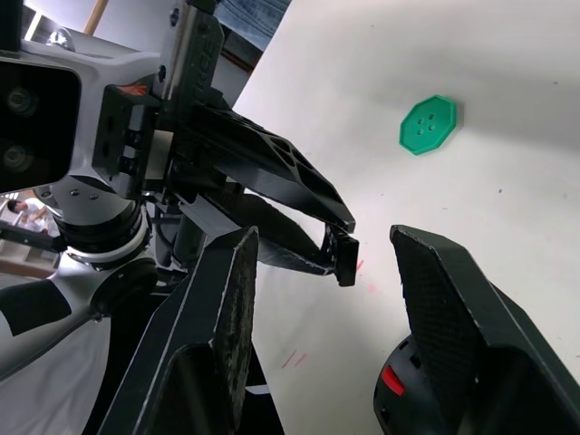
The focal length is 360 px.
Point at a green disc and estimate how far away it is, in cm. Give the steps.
Location: (428, 123)
Edges: (408, 149), (449, 99)
Span in the image = sqrt((449 - 408)^2 + (149 - 99)^2) = 65 px
Actual span: about 4.5 cm
Depth = focal length * actual span / span in the image = 360 * 4.5 / 65 = 24.9 cm
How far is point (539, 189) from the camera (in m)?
0.190
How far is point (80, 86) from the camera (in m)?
0.132
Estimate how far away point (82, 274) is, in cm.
32.0
